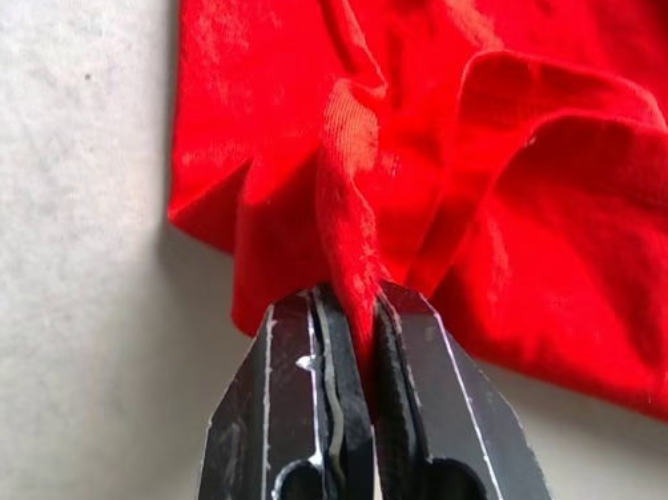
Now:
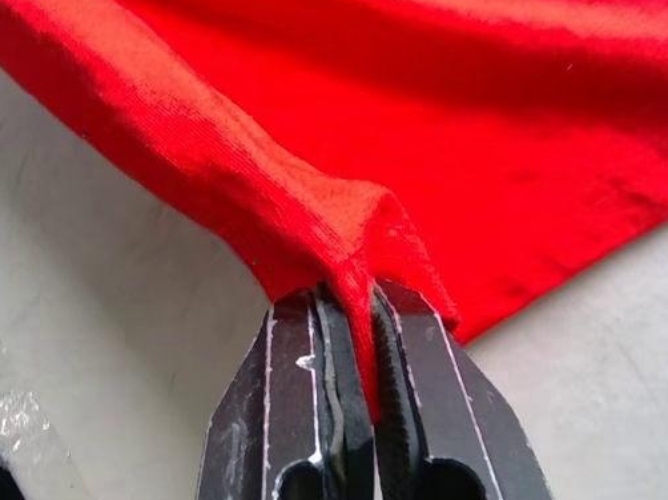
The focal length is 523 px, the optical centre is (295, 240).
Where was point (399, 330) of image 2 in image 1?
on the gripper
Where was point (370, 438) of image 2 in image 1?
on the gripper
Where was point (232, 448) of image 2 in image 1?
on the gripper
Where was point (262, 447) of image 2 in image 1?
on the gripper
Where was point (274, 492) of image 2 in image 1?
on the gripper
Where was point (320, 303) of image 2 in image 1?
on the gripper
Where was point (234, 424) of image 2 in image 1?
on the gripper
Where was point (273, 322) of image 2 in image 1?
on the gripper
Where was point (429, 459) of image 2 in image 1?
on the gripper
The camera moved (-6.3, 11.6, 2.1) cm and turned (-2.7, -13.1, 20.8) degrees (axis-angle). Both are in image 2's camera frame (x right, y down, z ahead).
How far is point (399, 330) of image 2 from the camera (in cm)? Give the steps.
Match in image 1: it moves with the camera, so can't triangulate
Estimated depth ~ 7.1 cm
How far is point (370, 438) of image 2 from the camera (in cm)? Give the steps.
Match in image 1: it moves with the camera, so can't triangulate
Estimated depth ~ 6.3 cm
